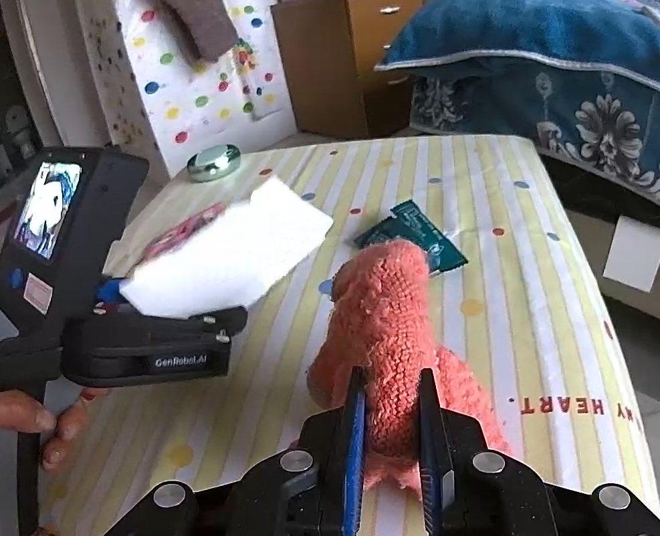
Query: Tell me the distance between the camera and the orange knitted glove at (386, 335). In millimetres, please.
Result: ~119 mm
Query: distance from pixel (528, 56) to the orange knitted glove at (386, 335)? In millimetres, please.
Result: ~427 mm
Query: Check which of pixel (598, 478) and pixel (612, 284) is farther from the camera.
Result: pixel (612, 284)
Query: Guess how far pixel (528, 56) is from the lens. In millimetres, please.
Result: ~387 mm
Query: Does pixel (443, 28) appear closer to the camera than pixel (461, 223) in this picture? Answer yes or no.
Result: no
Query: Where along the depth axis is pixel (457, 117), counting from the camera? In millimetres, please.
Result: ~583 mm
